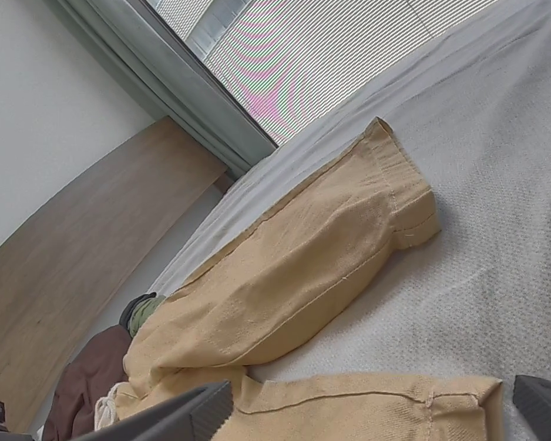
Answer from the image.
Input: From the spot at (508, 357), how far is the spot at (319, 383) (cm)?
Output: They're about 8.1 cm apart.
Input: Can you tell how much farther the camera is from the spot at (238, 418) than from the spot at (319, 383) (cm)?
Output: The spot at (238, 418) sits 2.3 cm further back.
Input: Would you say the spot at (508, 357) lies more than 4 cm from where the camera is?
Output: yes
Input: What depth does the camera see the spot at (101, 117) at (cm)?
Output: The depth is 132.0 cm.
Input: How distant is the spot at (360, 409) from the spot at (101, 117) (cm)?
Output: approx 156.4 cm
